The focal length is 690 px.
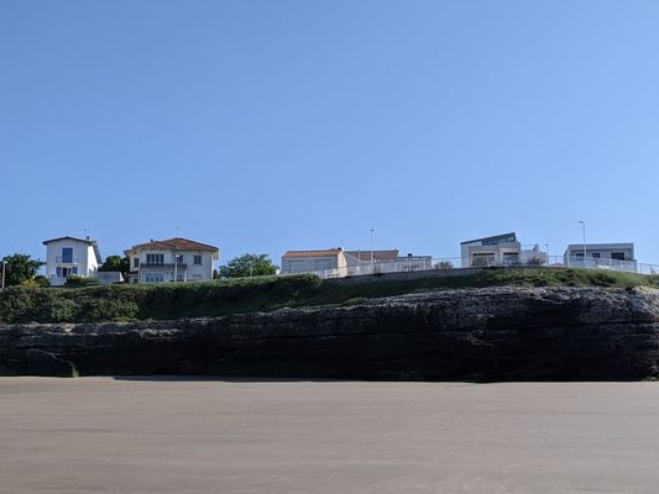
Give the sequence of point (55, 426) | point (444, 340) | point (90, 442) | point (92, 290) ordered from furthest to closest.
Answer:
point (92, 290) > point (444, 340) > point (55, 426) > point (90, 442)

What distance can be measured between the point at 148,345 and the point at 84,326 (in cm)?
488

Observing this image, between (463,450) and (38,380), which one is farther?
(38,380)

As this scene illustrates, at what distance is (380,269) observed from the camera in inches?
1710

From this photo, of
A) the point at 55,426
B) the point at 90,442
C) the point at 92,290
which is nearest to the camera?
the point at 90,442

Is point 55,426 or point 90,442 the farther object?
point 55,426

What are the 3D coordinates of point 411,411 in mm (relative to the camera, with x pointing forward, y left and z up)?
(14610, -1740, -3519)

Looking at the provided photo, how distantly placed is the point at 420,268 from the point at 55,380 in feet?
71.2

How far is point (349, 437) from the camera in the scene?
10.9 m

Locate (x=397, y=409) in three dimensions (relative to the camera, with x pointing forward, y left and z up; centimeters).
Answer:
(1523, -151, -361)

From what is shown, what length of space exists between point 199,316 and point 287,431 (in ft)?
103

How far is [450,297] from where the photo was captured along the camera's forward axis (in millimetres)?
28230

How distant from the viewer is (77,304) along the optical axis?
45131 millimetres

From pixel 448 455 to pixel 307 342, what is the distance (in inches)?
833

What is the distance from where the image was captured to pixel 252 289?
45.5 metres

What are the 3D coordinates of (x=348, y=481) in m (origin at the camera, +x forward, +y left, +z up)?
(7.69, -0.21, -2.62)

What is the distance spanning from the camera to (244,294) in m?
45.6

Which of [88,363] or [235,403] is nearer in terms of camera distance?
[235,403]

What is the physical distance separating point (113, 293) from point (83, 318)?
3.18 metres

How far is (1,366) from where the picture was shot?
3580 centimetres

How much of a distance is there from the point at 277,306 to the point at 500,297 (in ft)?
54.5

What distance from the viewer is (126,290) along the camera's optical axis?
46533 millimetres

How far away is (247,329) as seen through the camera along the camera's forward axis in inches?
1247
